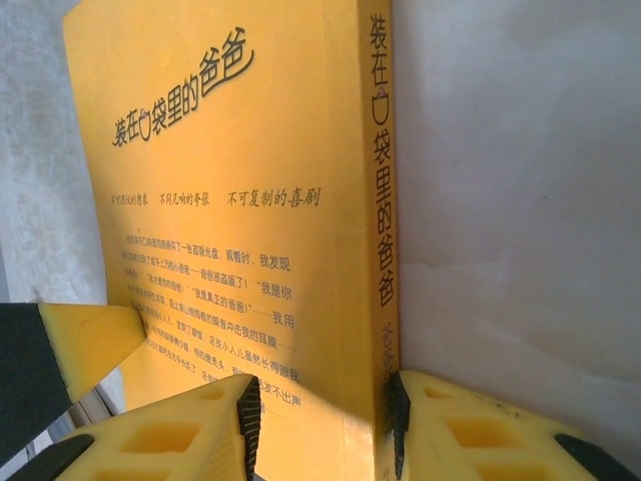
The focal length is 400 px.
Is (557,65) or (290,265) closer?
(557,65)

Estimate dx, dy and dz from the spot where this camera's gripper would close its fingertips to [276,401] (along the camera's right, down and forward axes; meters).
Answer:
(-0.013, 0.008, 0.015)

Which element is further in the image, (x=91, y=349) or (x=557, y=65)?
(x=91, y=349)

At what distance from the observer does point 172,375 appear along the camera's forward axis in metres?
0.15

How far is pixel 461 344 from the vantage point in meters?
0.08

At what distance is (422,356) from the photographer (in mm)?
91

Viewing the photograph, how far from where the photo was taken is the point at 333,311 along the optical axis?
0.09m

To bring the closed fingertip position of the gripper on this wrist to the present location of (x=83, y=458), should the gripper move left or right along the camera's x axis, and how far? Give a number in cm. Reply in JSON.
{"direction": "left", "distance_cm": 3.6}

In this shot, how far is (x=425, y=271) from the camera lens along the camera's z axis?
87 mm

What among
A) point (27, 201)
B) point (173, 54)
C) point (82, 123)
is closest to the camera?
point (173, 54)

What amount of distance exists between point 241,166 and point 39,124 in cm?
24.1

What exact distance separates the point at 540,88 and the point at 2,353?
0.16 metres

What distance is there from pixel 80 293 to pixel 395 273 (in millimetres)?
250

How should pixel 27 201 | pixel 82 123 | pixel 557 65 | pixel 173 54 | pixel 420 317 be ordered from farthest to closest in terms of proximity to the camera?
1. pixel 27 201
2. pixel 82 123
3. pixel 173 54
4. pixel 420 317
5. pixel 557 65

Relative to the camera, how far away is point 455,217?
0.08m

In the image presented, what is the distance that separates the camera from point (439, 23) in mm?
76

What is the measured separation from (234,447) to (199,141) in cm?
8.0

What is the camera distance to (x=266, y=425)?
11.3cm

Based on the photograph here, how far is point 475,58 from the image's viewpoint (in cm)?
7.3

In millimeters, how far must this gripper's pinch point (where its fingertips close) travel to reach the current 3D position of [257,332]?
26

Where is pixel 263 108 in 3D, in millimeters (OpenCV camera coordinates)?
(-13, -32, 92)

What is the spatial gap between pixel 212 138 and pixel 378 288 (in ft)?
0.20

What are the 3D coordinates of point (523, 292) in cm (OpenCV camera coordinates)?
(3.8, 0.9, 7.4)

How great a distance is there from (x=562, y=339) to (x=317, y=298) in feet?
0.16

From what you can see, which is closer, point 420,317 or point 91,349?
point 420,317

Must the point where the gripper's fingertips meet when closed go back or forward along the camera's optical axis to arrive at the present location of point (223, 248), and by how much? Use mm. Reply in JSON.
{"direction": "forward", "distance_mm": 19}

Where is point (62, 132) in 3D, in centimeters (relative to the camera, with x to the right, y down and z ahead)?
(-15.5, -6.7, 23.4)
